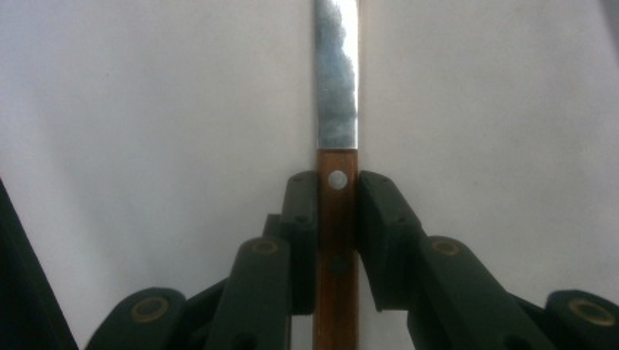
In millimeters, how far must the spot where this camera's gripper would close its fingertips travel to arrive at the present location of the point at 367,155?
19

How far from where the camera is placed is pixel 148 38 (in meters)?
0.107

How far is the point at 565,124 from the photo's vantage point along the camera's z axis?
0.108 meters

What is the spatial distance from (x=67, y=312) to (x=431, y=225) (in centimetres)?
13.5

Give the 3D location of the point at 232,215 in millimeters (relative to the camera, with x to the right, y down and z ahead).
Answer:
(-26, 14, 111)

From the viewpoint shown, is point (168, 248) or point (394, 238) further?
point (168, 248)

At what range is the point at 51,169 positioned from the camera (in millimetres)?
111

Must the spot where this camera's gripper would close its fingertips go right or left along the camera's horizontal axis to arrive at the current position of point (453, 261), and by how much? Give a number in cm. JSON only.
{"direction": "right", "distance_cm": 1.9}

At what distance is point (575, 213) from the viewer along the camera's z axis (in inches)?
4.32

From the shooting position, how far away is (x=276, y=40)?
10.7 centimetres

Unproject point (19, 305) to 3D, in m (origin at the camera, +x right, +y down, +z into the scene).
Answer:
(-0.104, 0.047, 0.114)

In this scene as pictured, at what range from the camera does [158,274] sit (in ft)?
0.371

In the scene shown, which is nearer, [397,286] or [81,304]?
[397,286]

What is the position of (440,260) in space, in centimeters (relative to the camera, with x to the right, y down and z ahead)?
(2.6, 1.7, 6.3)

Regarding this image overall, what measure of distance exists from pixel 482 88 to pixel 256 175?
8.3cm

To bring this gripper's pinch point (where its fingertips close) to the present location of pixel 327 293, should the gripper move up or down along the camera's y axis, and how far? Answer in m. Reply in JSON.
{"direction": "down", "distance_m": 0.026}

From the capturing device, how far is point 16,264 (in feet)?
0.371

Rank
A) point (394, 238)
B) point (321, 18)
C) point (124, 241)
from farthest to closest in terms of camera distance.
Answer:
point (124, 241), point (321, 18), point (394, 238)

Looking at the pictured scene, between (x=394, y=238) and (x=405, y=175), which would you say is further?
(x=405, y=175)

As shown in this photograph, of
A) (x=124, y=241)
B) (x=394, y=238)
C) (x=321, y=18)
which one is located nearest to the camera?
(x=394, y=238)

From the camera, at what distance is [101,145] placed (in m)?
0.110

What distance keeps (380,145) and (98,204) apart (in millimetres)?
101

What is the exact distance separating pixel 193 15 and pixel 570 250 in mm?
154

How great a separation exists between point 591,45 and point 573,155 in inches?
1.45

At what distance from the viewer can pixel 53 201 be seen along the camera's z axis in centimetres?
11.1

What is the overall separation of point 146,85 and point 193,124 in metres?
0.021

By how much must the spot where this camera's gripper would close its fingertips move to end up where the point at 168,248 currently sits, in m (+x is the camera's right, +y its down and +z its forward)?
(-0.059, 0.018, 0.000)
